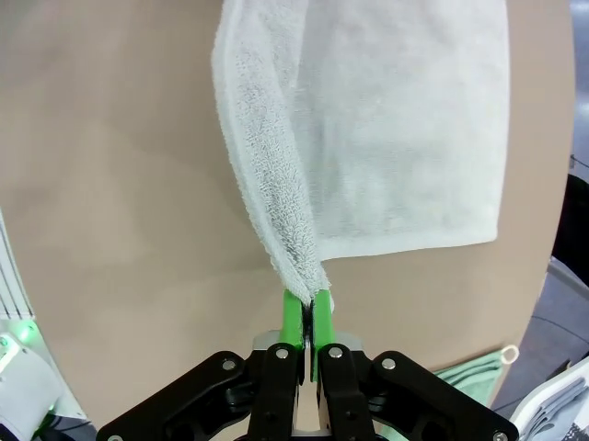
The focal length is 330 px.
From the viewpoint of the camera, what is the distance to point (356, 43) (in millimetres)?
221

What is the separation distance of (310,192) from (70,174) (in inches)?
7.68

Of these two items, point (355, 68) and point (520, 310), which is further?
point (520, 310)

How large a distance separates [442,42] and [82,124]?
294 mm

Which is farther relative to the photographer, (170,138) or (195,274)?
(195,274)

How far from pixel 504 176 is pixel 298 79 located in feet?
0.719

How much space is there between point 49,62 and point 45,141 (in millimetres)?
64

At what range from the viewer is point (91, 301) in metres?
0.262

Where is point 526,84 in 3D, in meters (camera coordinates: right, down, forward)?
(0.227, -0.142, 0.251)

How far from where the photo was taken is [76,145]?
21.5cm

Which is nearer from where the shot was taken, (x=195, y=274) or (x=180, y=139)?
(x=180, y=139)

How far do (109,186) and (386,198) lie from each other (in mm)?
223

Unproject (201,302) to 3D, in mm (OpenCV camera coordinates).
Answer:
(-83, 65, 278)

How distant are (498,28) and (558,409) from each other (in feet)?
2.391

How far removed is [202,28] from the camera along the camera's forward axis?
20.2cm

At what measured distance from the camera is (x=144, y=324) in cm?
27.8

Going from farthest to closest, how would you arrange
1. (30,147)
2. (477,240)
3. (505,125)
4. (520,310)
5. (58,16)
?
(520,310)
(477,240)
(505,125)
(30,147)
(58,16)

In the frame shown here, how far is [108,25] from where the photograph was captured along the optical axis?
0.614 feet

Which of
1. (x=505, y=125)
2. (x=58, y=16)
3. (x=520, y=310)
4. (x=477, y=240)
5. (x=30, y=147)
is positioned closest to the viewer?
(x=58, y=16)

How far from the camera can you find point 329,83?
0.230 m

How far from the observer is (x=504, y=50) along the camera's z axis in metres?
0.236

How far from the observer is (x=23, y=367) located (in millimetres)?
373

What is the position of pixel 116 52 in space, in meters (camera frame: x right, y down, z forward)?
(-0.132, -0.129, 0.196)
